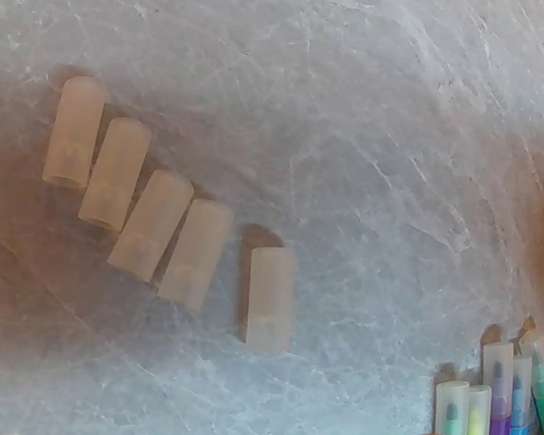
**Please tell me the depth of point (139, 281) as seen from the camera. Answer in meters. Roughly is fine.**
0.17 m

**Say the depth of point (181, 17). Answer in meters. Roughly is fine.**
0.19 m

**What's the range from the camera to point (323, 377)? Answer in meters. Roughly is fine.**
0.19 m

